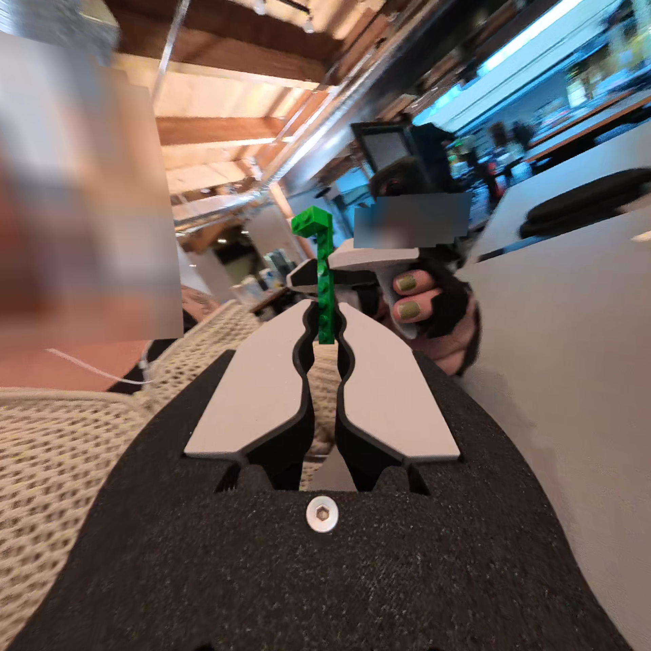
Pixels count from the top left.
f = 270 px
Q: depth of point (x=56, y=1)
Roughly is fine.
A: Somewhere near 1.3 m.
Q: Kindly provide the distance between point (x=155, y=480) and point (x=273, y=116). Roughly is fine.
A: Roughly 6.0 m.
Q: If I'm looking through this camera, how far away is point (x=273, y=116)? Roughly is fine.
A: 4.8 m, roughly.
Q: From point (x=318, y=302), how far is point (x=92, y=36)? Roughly is fine.
A: Somewhere around 2.5 m.
Q: Please tell me the depth of point (x=559, y=26) as seen from the camera. Roughly is fine.
A: I'd say 4.2 m.
Q: Camera distance of point (x=92, y=36)? Roughly is fine.
A: Its depth is about 1.5 m.
Q: If I'm looking through this camera, how far away is point (x=123, y=43)? Roughly is fine.
A: About 2.2 m.
